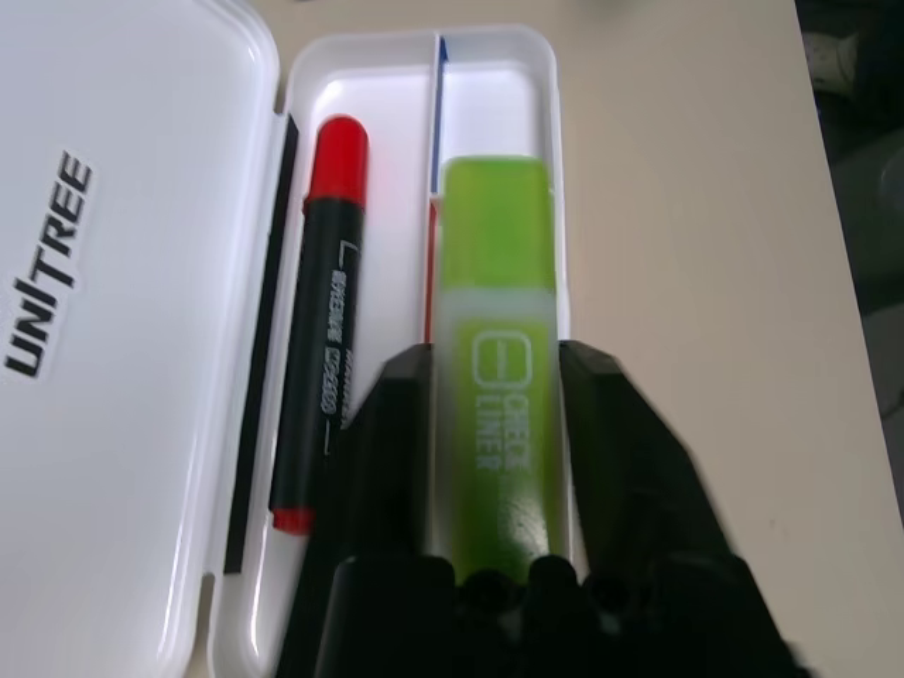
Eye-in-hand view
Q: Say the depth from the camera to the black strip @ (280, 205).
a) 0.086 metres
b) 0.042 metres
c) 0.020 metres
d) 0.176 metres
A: d)
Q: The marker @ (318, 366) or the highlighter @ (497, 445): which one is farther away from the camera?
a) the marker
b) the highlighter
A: a)
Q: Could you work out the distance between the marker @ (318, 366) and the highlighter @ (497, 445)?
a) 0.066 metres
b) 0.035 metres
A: a)
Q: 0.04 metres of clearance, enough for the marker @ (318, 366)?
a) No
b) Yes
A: b)
